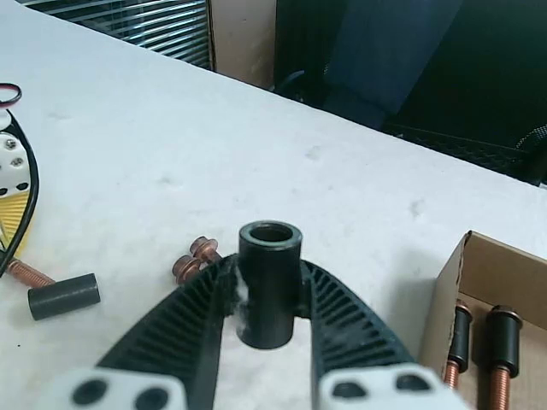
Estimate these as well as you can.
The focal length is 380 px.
1. Can you tell how far pixel column 125, row 153 is from the camera (mm)? Reply in plain English.
345 mm, roughly.
2. I'm wondering how far pixel column 174, row 47 is from the upright sleeve at column 270, row 256. (Unit: mm) Reply in plain English.
Just about 1088 mm.
3. How far apart, point to point, are pixel column 125, row 153 and pixel column 502, row 297 (mm)? Reply in plain English.
Around 322 mm, point to point.
4. Estimate depth: the upright sleeve at column 270, row 256. (Unit: mm) Reply in plain English.
119 mm.
5. Can you estimate how far pixel column 151, row 111 is from pixel column 273, row 135 (mm)? Reply in plain English.
~132 mm
6. From this vantage point, how far off is pixel column 147, row 184 (mm)? Reply in plain English.
317 mm.
